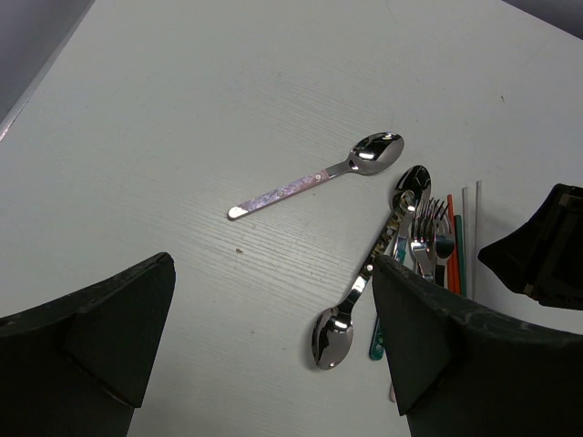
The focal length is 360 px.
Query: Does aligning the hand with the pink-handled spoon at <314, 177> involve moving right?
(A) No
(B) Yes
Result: (B)
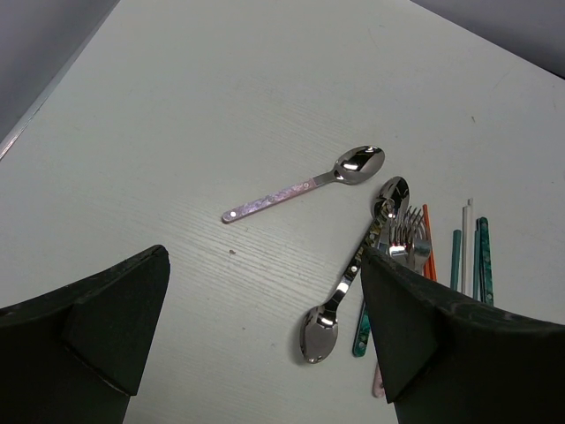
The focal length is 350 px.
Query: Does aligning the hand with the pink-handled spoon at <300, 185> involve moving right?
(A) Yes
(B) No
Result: (A)
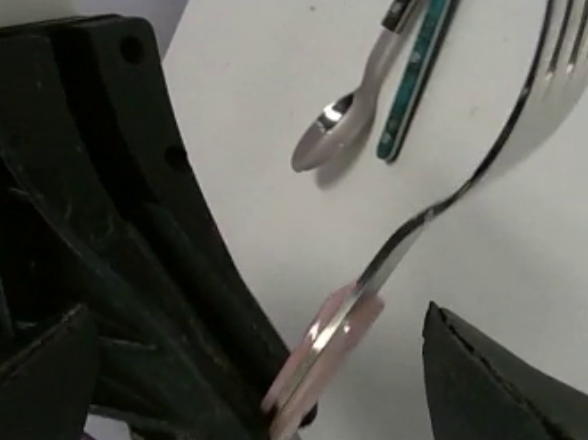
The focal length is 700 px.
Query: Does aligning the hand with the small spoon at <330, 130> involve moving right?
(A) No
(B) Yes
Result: (B)
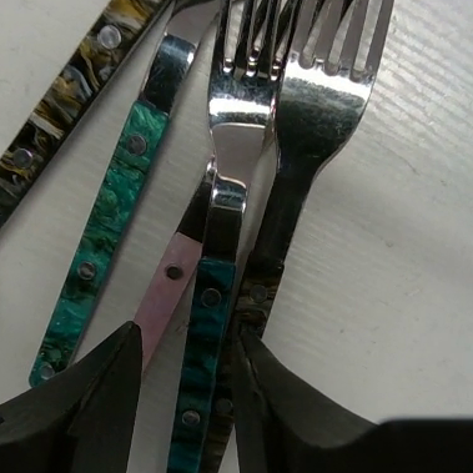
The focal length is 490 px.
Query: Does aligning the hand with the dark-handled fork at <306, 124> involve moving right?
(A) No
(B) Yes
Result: (B)
